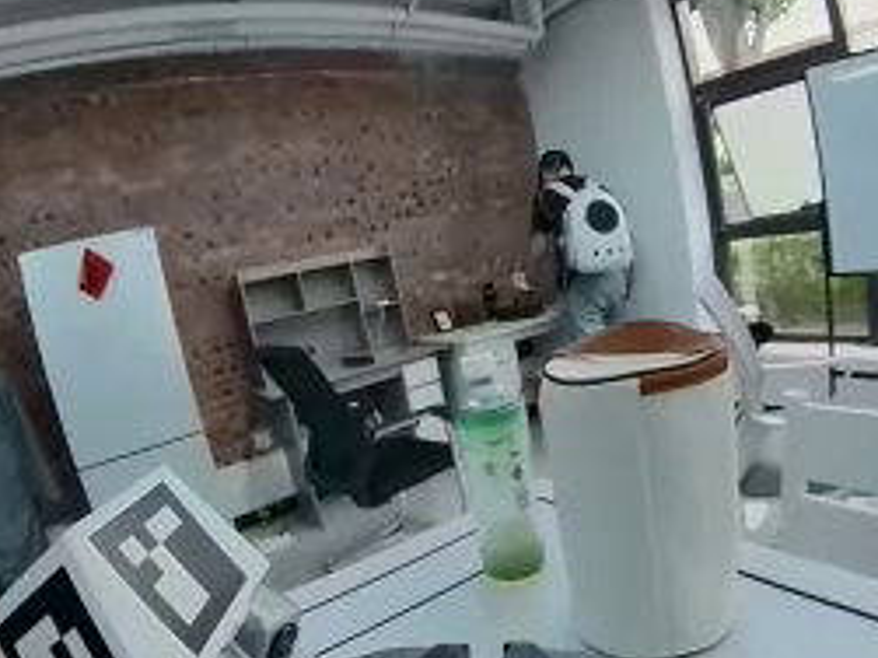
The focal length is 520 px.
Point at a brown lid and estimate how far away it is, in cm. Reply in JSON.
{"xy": [666, 358], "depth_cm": 32.4}
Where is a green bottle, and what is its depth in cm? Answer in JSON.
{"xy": [487, 425], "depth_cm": 46.2}
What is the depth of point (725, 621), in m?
0.36
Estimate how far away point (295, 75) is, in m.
2.72
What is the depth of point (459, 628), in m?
0.45
